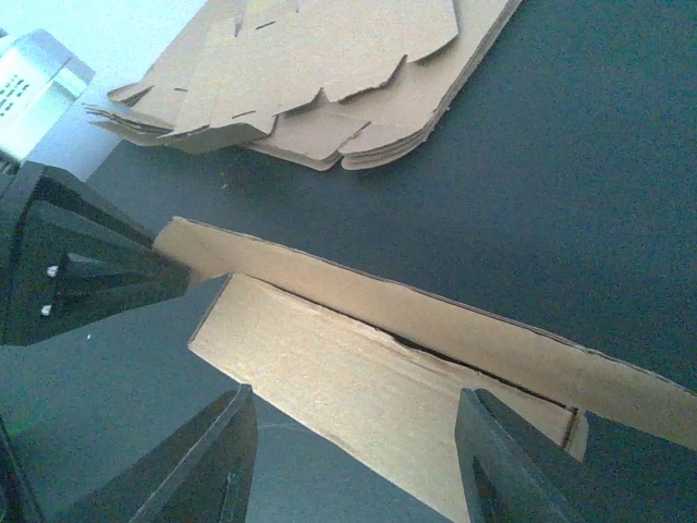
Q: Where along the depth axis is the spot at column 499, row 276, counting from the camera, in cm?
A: About 27.0 centimeters.
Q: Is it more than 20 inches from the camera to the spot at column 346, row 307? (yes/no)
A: No.
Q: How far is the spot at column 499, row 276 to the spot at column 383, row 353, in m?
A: It's about 0.130 meters.
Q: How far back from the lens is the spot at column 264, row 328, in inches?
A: Its depth is about 8.1 inches.
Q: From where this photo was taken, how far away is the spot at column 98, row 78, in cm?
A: 63.7 centimeters from the camera.
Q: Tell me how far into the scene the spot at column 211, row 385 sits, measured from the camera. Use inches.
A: Approximately 12.7 inches.
